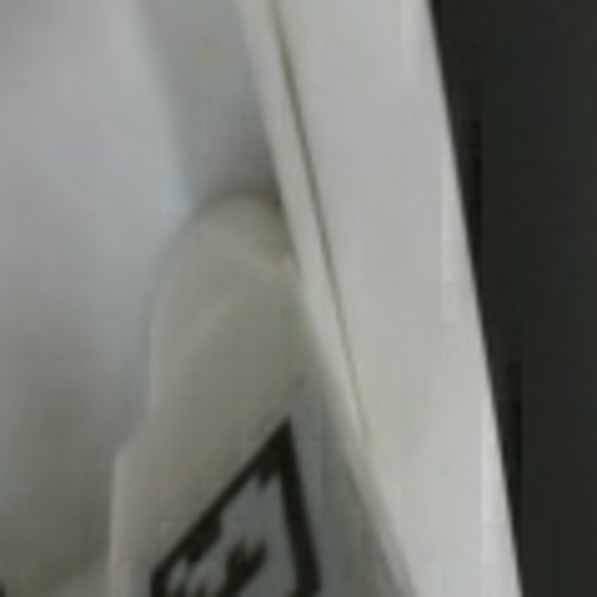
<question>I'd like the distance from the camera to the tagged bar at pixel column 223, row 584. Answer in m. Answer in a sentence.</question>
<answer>The camera is separated from the tagged bar at pixel column 223, row 584 by 0.086 m.</answer>
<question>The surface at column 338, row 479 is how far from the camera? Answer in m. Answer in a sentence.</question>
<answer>The distance between the lens and the surface at column 338, row 479 is 0.086 m.</answer>
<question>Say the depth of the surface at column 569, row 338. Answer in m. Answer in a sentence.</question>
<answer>The picture puts the surface at column 569, row 338 at a depth of 0.161 m.</answer>
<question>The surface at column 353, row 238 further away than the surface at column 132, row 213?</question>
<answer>no</answer>
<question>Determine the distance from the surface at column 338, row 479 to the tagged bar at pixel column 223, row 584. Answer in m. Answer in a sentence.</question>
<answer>Measured point to point, the surface at column 338, row 479 and the tagged bar at pixel column 223, row 584 are 0.014 m apart.</answer>
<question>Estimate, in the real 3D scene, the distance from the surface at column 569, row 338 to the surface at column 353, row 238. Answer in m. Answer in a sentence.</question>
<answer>The actual distance between the surface at column 569, row 338 and the surface at column 353, row 238 is close to 0.063 m.</answer>
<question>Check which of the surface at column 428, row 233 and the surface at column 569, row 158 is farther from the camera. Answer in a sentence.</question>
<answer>Given the surface at column 428, row 233 and the surface at column 569, row 158, the farther one from the lens is the surface at column 569, row 158.</answer>
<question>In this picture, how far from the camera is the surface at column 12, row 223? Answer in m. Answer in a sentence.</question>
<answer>Seen from the camera, the surface at column 12, row 223 lies at a depth of 0.136 m.</answer>
